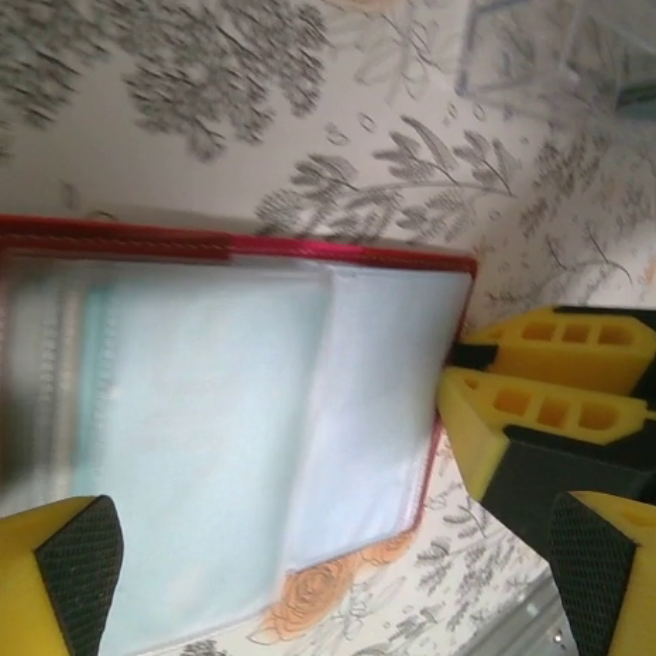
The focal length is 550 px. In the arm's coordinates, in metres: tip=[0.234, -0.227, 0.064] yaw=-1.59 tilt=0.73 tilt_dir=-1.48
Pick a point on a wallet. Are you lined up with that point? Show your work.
Wallet: pixel (232, 384)
Where the gripper would land if lowered straight down: (201, 416)
Error right in the image ≈ 0.008 m
Error up in the image ≈ 0.005 m
Image right, in the arm's axes = (cos(yaw), sin(yaw)) = (cos(-1.59), sin(-1.59)) = (-0.019, -1.000)
Image up, in the arm's axes = (-sin(yaw), cos(yaw)) = (1.000, -0.019)
Move = error right * image right + error up * image up = 0.008 * (-0.019, -1.000) + 0.005 * (1.000, -0.019) = (0.005, -0.008) m
New position = tip + move = (0.234, -0.227) + (0.005, -0.008) = (0.239, -0.235) m
Length of the move = sqrt(0.005^2 + (-0.008)^2) = 0.009 m
Lined up (within 0.02 m)? 0.009 < 0.02, so yes
